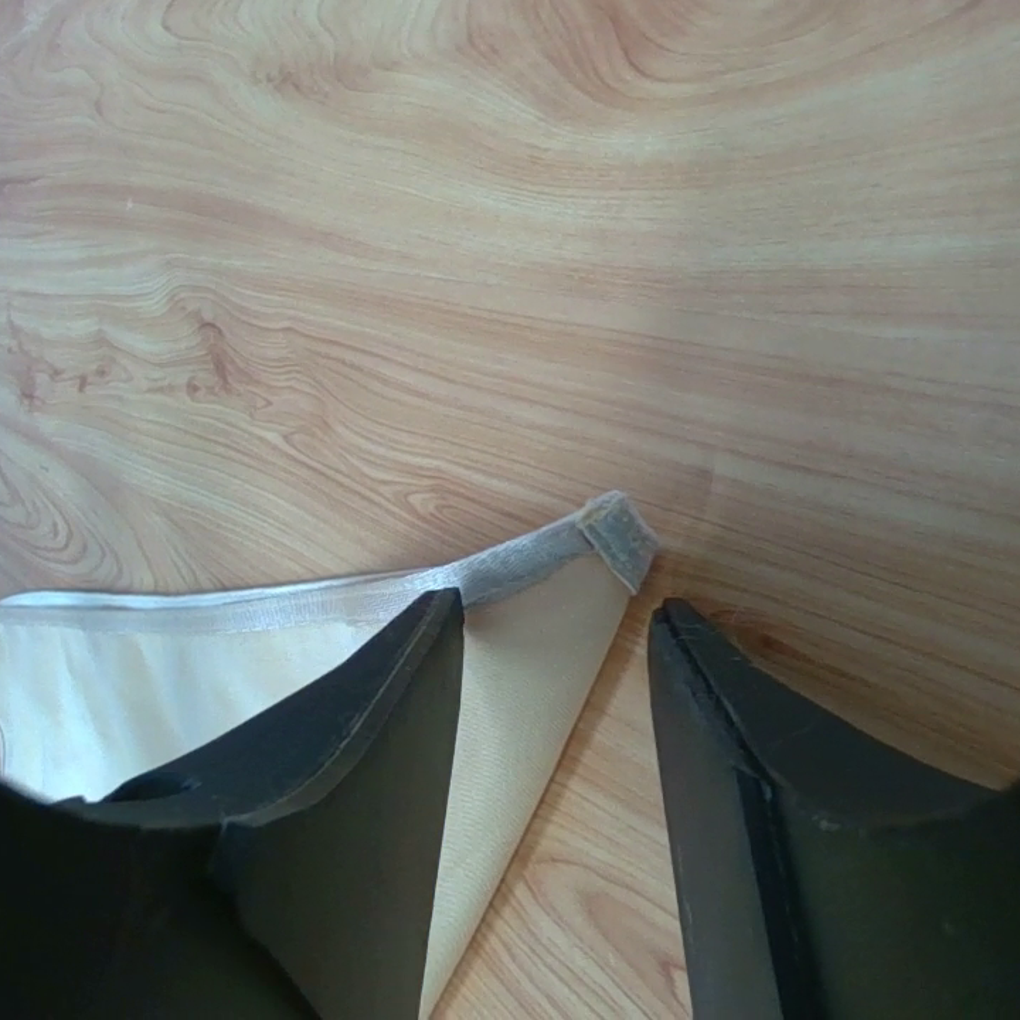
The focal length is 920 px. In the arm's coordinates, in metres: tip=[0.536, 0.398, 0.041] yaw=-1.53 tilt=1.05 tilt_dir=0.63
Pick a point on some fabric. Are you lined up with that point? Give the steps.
Fabric: at (129, 675)
Spot straight below the gripper: (605, 602)
Error right in the image ≈ -0.241 m
Error up in the image ≈ -0.058 m
Image right, in the arm's axes = (cos(yaw), sin(yaw)) = (cos(-1.53), sin(-1.53)) = (0.041, -0.999)
Image up, in the arm's axes = (-sin(yaw), cos(yaw)) = (0.999, 0.041)
Move = error right * image right + error up * image up = -0.241 * (0.041, -0.999) + (-0.058) * (0.999, 0.041) = (-0.068, 0.238) m
New position = tip + move = (0.536, 0.398) + (-0.068, 0.238) = (0.468, 0.636) m
Distance to move = sqrt((-0.068)^2 + 0.238^2) = 0.248 m
Lined up (within 0.02 m)? 0.248 >= 0.02, so no
